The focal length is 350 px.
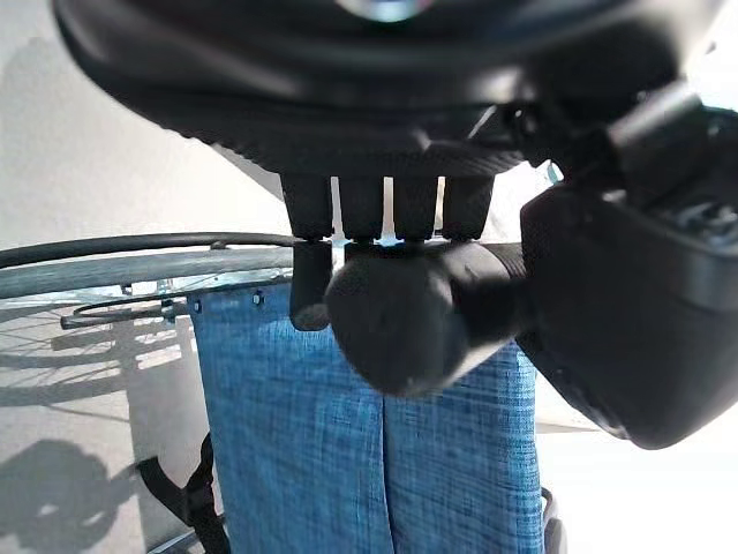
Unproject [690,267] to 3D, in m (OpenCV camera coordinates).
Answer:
(0.047, -0.004, 0.054)

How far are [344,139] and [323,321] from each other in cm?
8.0

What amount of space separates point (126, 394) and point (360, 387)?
2.047ft

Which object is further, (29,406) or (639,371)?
(29,406)

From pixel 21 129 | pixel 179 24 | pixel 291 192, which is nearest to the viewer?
pixel 179 24

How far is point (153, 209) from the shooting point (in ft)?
2.276

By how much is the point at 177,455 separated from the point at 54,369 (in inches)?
10.89

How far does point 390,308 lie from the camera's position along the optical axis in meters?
0.079

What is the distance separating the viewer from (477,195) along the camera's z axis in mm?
116

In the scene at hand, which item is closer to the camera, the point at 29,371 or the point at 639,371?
the point at 639,371

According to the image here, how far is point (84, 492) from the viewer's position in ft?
1.979

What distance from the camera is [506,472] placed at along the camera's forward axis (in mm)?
171

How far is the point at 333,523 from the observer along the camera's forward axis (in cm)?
29.3

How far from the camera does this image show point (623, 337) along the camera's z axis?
2.45 inches

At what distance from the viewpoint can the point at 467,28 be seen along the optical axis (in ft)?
0.171

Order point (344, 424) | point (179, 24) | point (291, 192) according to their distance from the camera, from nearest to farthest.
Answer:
point (179, 24)
point (291, 192)
point (344, 424)

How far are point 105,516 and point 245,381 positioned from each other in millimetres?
542

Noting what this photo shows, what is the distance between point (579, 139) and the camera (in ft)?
0.197

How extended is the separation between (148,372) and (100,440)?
0.440ft

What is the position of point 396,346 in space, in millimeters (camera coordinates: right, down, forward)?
(3, 14, 86)

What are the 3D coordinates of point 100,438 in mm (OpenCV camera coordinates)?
(-516, 268, 632)

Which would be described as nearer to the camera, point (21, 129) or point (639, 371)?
point (639, 371)

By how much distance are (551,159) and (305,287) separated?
9.2 centimetres
